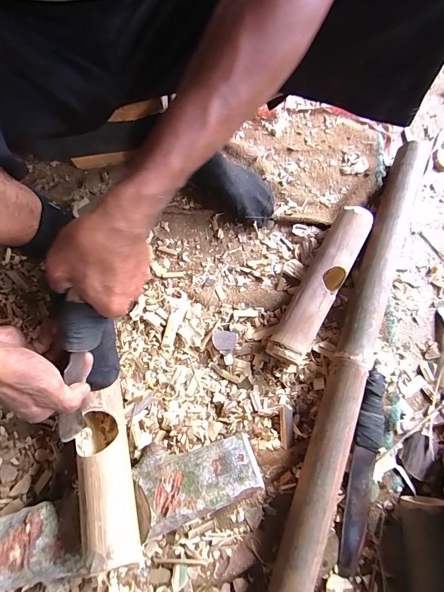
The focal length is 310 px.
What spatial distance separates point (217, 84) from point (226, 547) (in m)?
0.506

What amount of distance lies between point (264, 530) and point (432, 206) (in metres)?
0.591

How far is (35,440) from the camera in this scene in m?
0.434

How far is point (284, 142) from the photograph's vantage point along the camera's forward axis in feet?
1.902

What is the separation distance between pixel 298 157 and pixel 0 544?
0.696 metres

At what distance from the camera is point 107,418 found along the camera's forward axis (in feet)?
1.368

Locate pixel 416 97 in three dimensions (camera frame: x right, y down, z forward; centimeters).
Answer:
(25.1, -25.5, 39.3)

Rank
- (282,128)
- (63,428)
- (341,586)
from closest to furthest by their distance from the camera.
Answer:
(63,428) < (341,586) < (282,128)

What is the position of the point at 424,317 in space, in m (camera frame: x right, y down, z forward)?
(0.329, 0.035, 0.488)

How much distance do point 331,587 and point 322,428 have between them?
19.2 cm

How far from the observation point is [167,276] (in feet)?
1.668

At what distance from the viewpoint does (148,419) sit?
0.436 metres

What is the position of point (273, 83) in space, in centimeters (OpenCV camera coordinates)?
(4.4, -17.9, 26.2)

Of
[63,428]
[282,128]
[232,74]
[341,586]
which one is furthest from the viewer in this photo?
[282,128]

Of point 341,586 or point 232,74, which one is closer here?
point 232,74

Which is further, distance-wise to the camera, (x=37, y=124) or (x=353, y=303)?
(x=353, y=303)

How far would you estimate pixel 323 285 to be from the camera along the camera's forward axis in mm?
442

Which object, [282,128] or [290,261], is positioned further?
[282,128]

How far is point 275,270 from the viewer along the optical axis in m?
0.508

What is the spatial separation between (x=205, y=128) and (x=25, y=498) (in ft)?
1.629

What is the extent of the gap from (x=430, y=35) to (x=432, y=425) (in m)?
0.487

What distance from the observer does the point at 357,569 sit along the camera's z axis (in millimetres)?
384

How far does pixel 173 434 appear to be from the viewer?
0.434 m
